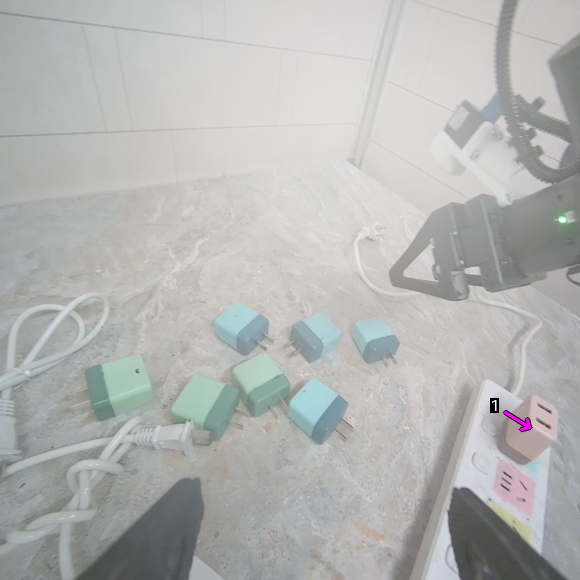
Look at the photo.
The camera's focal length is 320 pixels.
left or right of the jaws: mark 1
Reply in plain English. Right, I think.
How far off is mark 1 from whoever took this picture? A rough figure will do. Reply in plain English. It's 281 millimetres away.
